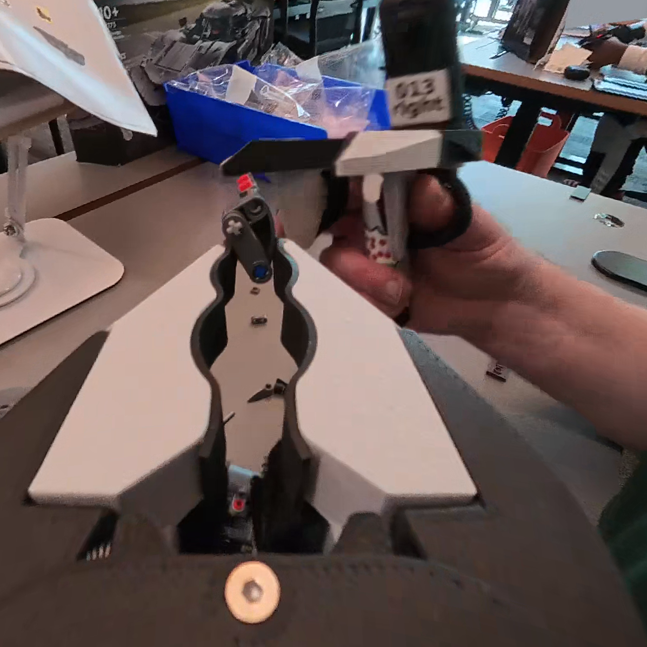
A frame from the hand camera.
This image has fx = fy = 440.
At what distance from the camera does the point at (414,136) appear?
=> 18.6 cm.
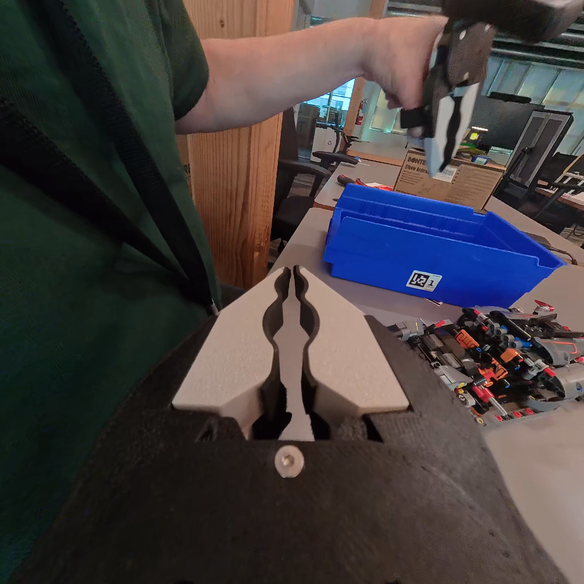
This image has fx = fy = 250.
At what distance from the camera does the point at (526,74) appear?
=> 491.2 cm.
